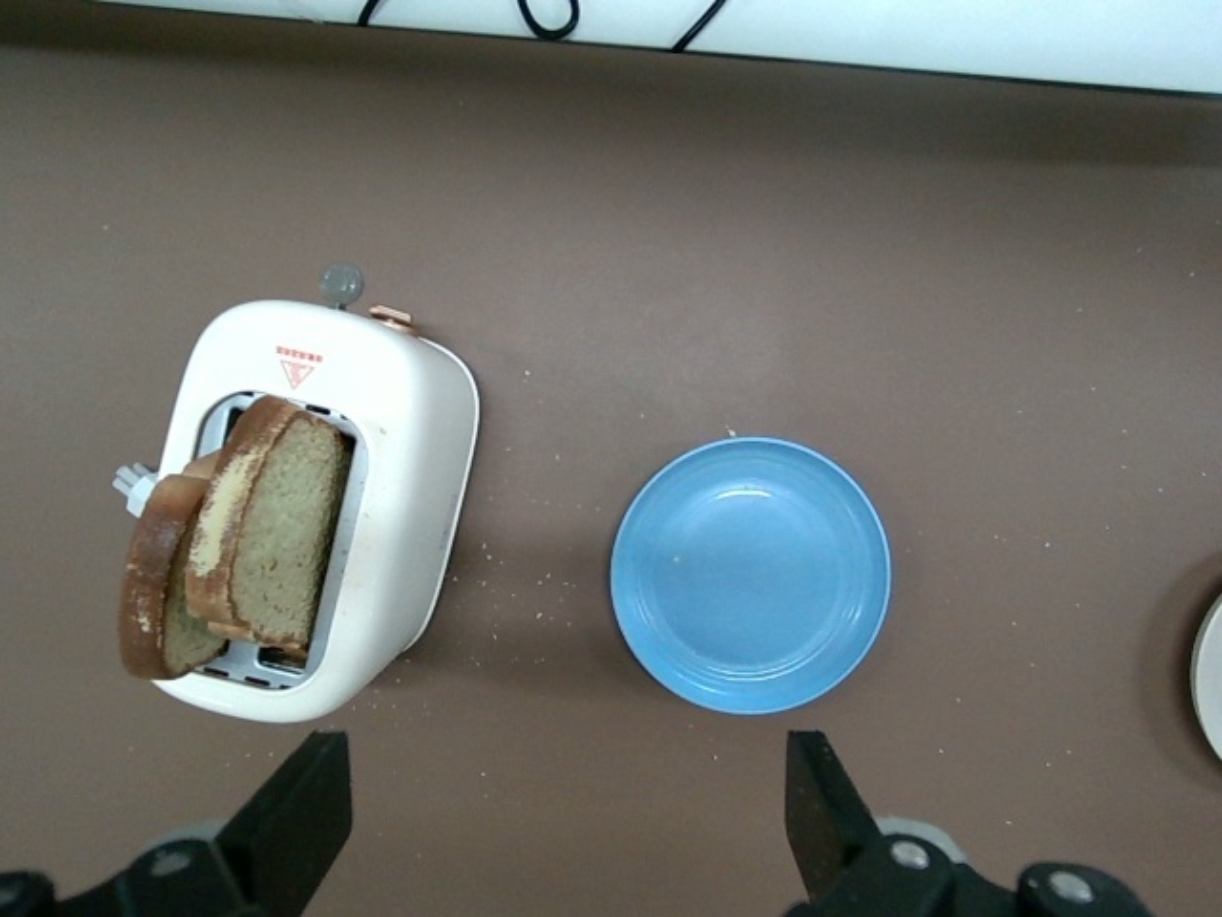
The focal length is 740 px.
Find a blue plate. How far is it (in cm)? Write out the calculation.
Position in the image: (749, 558)
Endpoints: (611, 575), (888, 575)
Size in pixels = 888 - 611 = 277 px
True size: about 19.7 cm
Depth = focal length * true size / size in pixels = 740 * 19.7 / 277 = 52.6 cm
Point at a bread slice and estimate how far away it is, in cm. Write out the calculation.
Position in the image: (260, 543)
Endpoints: (240, 636), (293, 405)
Size in pixels = sqrt((293 - 240)^2 + (636 - 405)^2) = 237 px
True size: about 10.2 cm
Depth = focal length * true size / size in pixels = 740 * 10.2 / 237 = 31.8 cm
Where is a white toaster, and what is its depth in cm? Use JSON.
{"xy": [384, 383], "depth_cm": 37.9}
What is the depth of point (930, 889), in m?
0.096
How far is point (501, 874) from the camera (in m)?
0.556
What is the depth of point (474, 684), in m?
0.549
